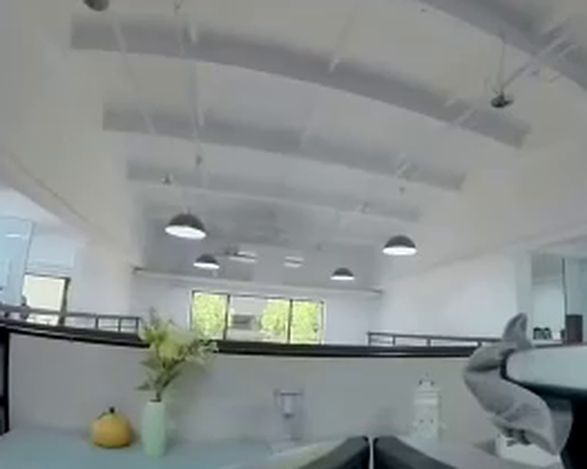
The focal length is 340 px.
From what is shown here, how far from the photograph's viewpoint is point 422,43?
2.917 meters

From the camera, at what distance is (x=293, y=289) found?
19.756ft

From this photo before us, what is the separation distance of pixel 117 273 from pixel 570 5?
6868 millimetres

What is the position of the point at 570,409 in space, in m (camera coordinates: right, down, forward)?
(0.161, 0.103, 0.140)

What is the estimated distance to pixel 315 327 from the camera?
221.74 inches

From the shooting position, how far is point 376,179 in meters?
5.322

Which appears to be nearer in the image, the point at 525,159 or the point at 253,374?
the point at 253,374

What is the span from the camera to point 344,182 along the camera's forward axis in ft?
18.081

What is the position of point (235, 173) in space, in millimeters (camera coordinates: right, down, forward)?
(-963, -1013, 5649)

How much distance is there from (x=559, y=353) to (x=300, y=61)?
12.625ft

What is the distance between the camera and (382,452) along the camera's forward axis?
86 mm

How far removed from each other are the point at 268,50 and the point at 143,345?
11.184ft

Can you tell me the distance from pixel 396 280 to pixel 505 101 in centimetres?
426.8

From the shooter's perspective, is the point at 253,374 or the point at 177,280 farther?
the point at 177,280

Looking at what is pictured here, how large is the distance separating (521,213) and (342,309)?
10.932ft

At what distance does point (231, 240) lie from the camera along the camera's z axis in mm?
6420

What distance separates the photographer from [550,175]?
3.527 m

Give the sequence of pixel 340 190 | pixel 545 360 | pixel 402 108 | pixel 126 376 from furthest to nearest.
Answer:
pixel 340 190
pixel 402 108
pixel 126 376
pixel 545 360

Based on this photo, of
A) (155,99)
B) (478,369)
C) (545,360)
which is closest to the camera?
(545,360)

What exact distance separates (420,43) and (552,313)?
168.33 inches

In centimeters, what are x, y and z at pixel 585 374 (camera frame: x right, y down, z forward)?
(16.4, 7.8, 13.6)

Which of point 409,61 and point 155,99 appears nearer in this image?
point 409,61

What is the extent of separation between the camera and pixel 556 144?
136.15 inches
